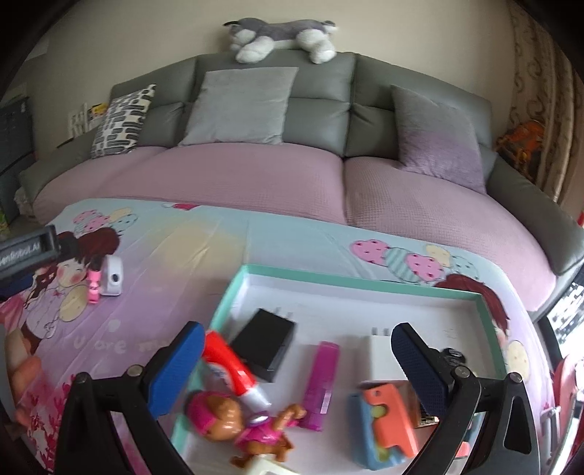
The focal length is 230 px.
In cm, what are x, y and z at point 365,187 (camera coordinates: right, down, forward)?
(17.3, -17.6, 52.6)

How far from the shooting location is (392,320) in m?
0.215

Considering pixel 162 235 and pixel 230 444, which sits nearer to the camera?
pixel 230 444

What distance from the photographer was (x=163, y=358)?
70 millimetres

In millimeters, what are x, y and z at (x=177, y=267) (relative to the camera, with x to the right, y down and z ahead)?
(-149, 12, 254)

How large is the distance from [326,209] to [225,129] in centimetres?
54.0

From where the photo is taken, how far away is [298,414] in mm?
131

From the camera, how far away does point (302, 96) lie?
761 millimetres

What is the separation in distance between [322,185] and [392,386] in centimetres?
45.2

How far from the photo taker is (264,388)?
0.161 meters

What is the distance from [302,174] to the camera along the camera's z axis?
53.5 centimetres

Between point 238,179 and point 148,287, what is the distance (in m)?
0.338

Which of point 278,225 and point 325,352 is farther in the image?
point 278,225

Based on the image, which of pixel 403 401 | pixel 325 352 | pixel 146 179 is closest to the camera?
pixel 403 401

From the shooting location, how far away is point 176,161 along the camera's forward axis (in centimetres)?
57.4

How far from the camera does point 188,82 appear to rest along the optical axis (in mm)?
798

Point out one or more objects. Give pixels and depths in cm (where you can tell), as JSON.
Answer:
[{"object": "plush husky", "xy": [281, 38]}, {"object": "grey sofa", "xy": [318, 106], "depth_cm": 76.3}, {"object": "orange-and-blue block toy", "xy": [380, 420], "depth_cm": 12.5}, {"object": "black plug adapter", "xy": [265, 338], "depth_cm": 17.0}, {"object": "white plug adapter", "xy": [381, 354], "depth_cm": 16.2}, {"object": "pink toy", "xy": [94, 280]}]

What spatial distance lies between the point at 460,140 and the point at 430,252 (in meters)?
0.663
